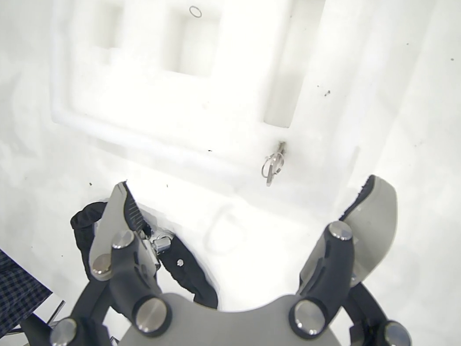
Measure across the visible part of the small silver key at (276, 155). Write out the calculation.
True span ~ 3.2 cm
Edges: (266, 179), (284, 141)
Span in pixels = sqrt((284 - 266)**2 + (179 - 141)**2) = 42 px
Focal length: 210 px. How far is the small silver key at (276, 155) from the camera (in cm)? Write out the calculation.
Distance from the camera = focal length * true span / span in pixels = 210 * 3.2 / 42 = 16.0 cm
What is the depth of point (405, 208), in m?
0.169
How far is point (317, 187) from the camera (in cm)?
15.0
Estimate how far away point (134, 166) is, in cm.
25.9
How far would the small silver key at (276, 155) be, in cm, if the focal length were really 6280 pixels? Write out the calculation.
Distance from the camera = focal length * true span / span in pixels = 6280 * 3.2 / 42 = 478.5 cm
